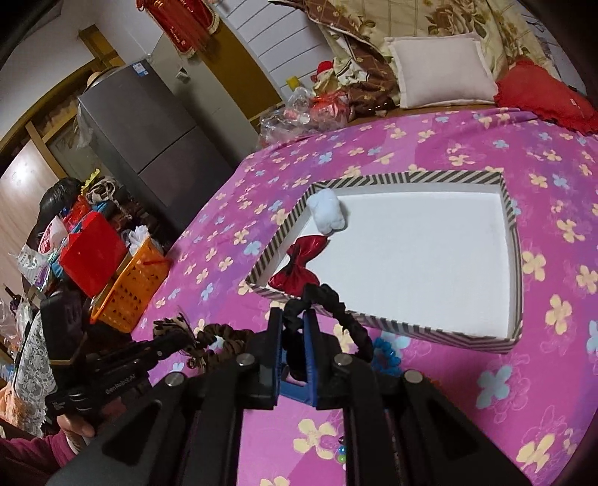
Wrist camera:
Input: How long would a straight line from the point at (403, 273) to the orange basket at (130, 288) be, in cm? Round it. Don't use digits.
Output: Sixty-four centimetres.
Input: I want to know how far the striped tray at (411, 325) is from the camera. Give it in cm. Round it. Don't use digits.
Output: Sixteen centimetres.
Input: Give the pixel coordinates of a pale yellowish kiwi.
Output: Not visible.
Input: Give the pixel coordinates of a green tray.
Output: No green tray visible.
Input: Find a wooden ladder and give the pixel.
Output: Not in the image.
Input: How far away from the viewer does the bow sit, in cm? Round it. Don't use digits.
Output: Twenty-two centimetres.
